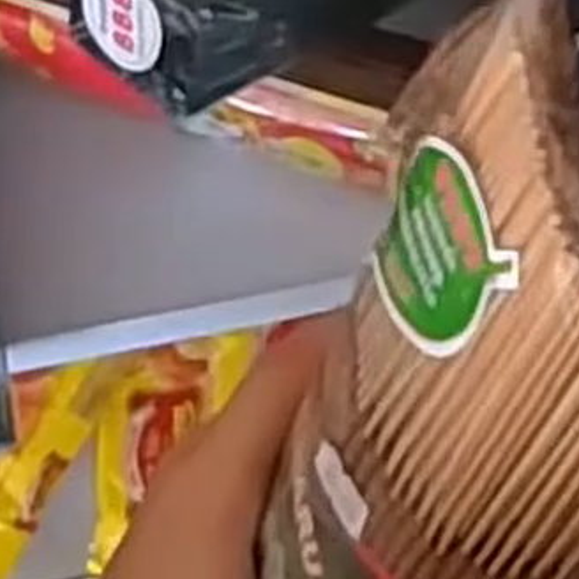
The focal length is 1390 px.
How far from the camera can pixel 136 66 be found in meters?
0.537

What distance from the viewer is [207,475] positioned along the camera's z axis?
35.8 cm

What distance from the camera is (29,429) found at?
0.896 meters

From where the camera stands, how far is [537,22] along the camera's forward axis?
255 mm

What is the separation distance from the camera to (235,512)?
14.00 inches

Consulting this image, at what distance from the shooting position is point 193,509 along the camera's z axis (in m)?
0.359

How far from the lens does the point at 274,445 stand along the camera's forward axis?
0.355 m

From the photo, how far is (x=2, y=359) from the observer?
0.586 m
